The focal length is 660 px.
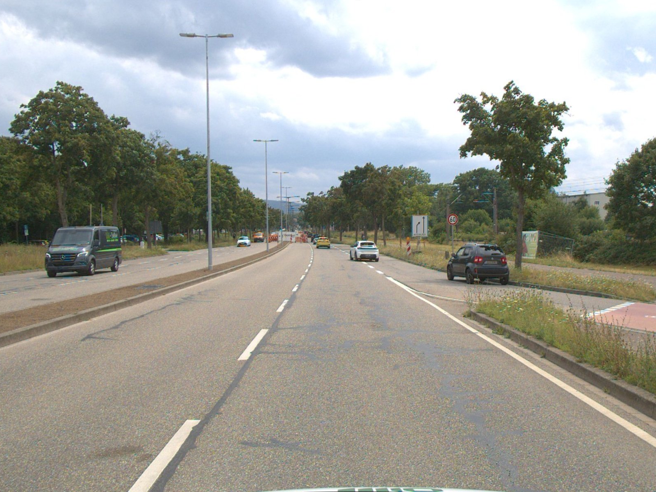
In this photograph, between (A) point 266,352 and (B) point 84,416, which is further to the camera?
(A) point 266,352

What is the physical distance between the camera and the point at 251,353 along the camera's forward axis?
9.08 meters

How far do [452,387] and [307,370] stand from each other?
1793 mm

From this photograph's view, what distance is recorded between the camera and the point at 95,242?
105ft

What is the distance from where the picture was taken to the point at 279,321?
12.5 meters

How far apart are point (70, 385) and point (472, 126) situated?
2392cm

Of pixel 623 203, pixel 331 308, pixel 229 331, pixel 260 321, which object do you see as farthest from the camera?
pixel 623 203

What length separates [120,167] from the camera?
5938 cm

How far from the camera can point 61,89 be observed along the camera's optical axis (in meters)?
46.7

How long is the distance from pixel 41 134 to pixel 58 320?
3800 centimetres

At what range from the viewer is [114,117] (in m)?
58.4

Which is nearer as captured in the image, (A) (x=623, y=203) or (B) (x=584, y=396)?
(B) (x=584, y=396)

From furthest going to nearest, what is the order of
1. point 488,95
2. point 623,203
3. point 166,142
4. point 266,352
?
point 166,142, point 623,203, point 488,95, point 266,352

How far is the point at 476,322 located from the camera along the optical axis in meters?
12.9

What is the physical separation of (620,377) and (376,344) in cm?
381

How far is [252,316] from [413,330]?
3.68m

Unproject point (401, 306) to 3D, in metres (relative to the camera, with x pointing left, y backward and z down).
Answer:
(-1.74, -15.66, 1.36)

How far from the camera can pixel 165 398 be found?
6.48 metres

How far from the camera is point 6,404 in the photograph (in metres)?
6.28

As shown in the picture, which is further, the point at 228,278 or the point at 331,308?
the point at 228,278

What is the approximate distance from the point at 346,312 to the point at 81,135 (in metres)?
37.6

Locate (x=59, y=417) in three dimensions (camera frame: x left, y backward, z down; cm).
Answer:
(229, -576, 140)

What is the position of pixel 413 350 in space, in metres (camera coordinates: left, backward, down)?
(-1.21, -9.36, 1.42)
